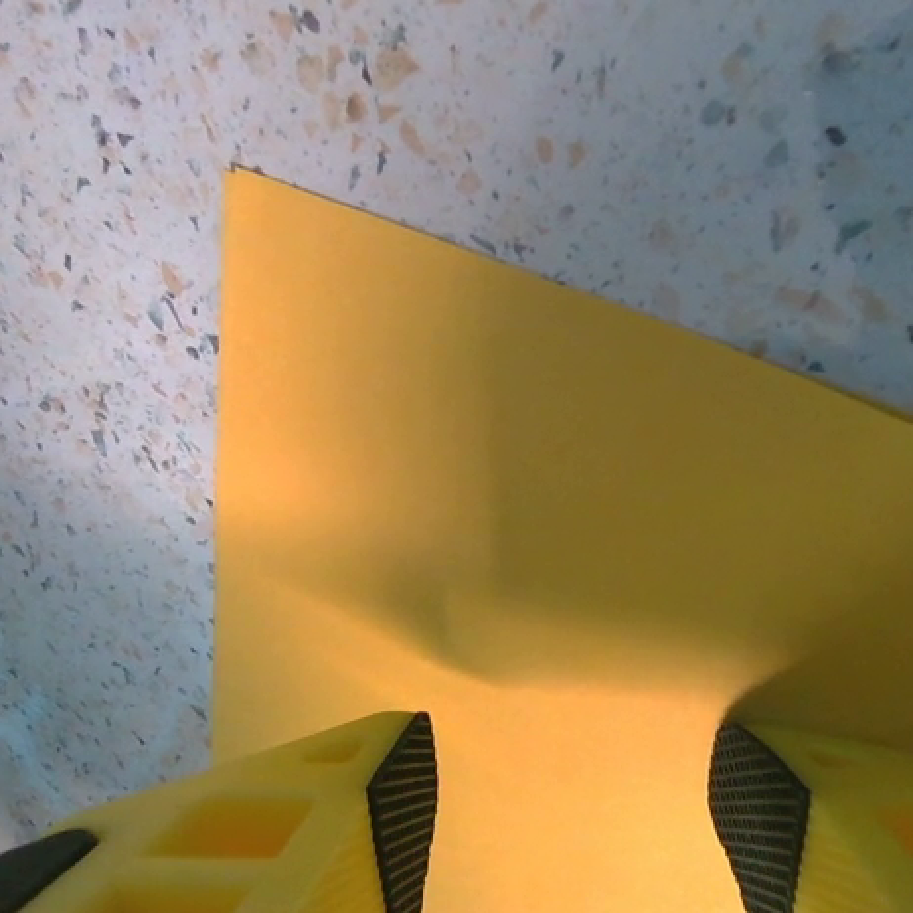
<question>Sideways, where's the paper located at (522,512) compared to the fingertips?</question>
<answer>Should be 0.8 cm left.</answer>
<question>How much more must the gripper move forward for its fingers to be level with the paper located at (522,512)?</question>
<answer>Approx. 1.0 cm.</answer>
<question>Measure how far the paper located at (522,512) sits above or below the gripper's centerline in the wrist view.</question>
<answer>I'd say 2.7 cm up.</answer>
